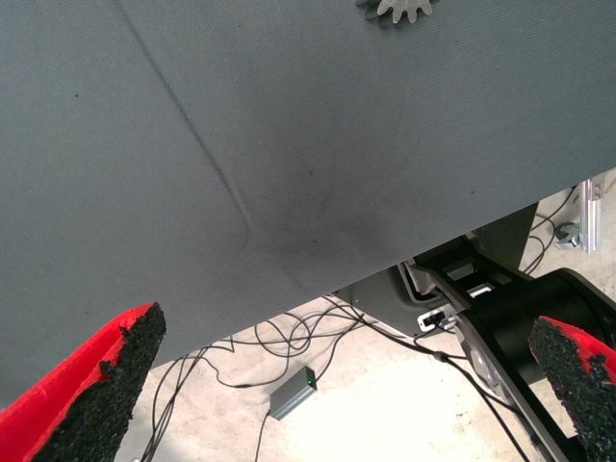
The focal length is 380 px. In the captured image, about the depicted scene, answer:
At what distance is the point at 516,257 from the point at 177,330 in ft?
2.965

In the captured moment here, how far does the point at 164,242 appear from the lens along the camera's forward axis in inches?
8.74

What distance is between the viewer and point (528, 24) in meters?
0.198

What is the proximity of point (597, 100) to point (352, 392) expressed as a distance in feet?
4.450

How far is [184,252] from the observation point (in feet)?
0.742

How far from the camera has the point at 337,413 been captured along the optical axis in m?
1.439

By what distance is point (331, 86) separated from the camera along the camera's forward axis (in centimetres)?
19.8

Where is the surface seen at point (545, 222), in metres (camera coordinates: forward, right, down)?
(1.211, 0.753, -0.040)

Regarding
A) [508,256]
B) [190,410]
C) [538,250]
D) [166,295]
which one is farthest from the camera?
[190,410]

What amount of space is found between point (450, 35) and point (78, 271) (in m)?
0.250

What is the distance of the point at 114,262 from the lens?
0.223 metres

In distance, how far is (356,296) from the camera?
921 mm

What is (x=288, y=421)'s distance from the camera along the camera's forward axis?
4.693 ft

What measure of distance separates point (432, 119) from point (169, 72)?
14.3cm

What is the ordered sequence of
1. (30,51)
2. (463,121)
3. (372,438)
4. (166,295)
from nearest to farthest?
1. (30,51)
2. (463,121)
3. (166,295)
4. (372,438)

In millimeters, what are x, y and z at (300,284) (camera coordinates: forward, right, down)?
(246, -9, 32)

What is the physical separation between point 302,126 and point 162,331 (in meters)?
0.143

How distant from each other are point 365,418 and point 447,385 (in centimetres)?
34.3

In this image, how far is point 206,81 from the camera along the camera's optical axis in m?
0.189

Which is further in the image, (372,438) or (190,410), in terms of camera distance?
(372,438)

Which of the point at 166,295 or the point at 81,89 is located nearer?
the point at 81,89

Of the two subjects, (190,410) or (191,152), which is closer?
(191,152)

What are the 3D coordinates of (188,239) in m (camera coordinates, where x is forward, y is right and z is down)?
(0.223, -0.075, 0.002)
